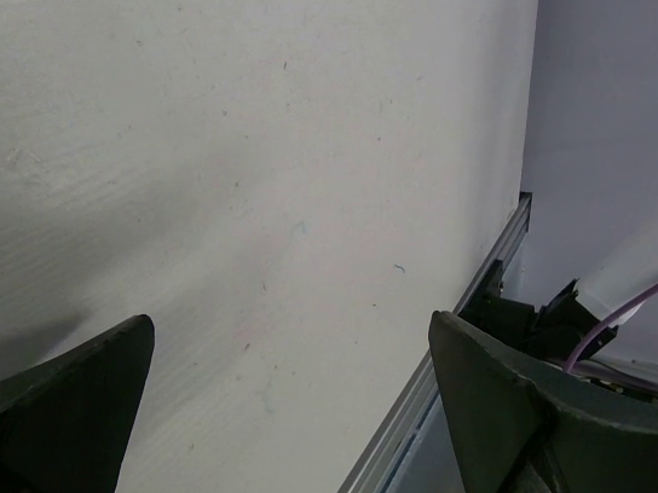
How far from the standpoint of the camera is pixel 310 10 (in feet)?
0.722

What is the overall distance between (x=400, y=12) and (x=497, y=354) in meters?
0.259

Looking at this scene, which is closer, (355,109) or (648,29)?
(355,109)

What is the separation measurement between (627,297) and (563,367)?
10.5 cm

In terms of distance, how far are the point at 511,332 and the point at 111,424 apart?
1.741ft

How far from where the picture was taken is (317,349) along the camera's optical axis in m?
0.289

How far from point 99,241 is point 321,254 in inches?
5.48

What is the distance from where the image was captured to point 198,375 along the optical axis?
204 mm

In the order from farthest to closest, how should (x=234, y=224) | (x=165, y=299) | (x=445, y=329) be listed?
1. (x=234, y=224)
2. (x=165, y=299)
3. (x=445, y=329)

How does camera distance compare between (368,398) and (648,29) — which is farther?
(648,29)

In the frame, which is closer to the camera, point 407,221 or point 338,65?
point 338,65

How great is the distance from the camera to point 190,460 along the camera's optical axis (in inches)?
8.25

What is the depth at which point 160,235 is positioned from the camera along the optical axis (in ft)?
0.563

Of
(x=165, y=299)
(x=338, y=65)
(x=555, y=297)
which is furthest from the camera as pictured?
(x=555, y=297)

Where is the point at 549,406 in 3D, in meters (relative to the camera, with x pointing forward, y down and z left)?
(0.078, 0.026, -0.036)

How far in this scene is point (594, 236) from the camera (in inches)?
30.66

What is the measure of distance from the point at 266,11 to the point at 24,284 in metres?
0.141

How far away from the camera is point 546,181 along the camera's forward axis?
0.775 metres

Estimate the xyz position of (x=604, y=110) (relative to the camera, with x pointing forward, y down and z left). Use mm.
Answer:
(682, -197, -398)

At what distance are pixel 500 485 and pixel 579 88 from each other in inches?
28.72

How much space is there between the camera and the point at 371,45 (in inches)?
10.86

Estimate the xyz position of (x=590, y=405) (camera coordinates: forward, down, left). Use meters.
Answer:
(0.077, 0.026, -0.042)

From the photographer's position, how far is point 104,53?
0.460 ft
